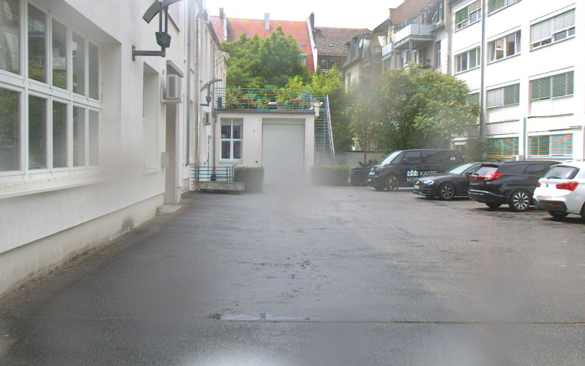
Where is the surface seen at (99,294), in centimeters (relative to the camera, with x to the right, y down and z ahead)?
(-193, 106, 598)

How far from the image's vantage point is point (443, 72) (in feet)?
140

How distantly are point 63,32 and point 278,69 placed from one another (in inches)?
2336

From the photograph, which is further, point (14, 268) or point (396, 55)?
point (396, 55)

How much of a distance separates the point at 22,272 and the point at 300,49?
199 ft

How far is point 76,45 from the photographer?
958cm

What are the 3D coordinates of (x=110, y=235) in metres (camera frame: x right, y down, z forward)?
(-2.90, 0.79, 9.47)

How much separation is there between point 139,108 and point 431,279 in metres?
6.72

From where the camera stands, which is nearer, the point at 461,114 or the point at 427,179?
the point at 427,179

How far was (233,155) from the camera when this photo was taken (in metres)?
34.1

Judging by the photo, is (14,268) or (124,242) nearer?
(14,268)

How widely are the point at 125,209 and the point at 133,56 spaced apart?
2.62m

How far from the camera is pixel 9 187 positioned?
20.2ft

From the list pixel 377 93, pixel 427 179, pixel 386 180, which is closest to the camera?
pixel 427 179

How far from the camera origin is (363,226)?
41.4 feet

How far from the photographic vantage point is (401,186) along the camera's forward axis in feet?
94.2

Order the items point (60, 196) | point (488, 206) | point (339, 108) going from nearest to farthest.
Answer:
1. point (60, 196)
2. point (488, 206)
3. point (339, 108)

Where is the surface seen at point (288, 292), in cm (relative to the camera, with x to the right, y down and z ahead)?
(-5, 107, 615)

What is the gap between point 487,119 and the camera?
3977 cm

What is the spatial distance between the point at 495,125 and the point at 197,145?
72.4 feet

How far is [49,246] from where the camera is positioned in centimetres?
681

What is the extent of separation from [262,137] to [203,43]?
7.92 meters

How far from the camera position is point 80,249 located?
7936 mm
